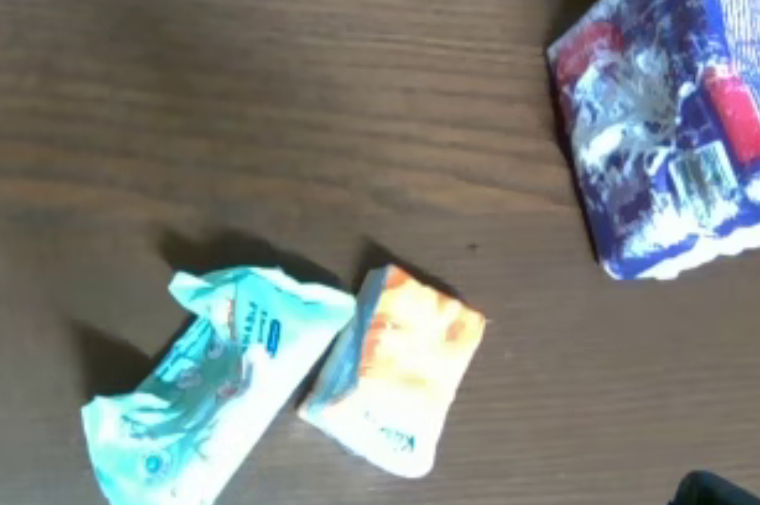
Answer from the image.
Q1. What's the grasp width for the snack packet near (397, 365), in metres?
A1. roughly 0.052 metres

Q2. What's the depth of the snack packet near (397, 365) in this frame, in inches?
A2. roughly 12.7 inches

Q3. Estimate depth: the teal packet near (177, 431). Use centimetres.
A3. roughly 29.5 centimetres

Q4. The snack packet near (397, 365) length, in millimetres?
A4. roughly 73 millimetres

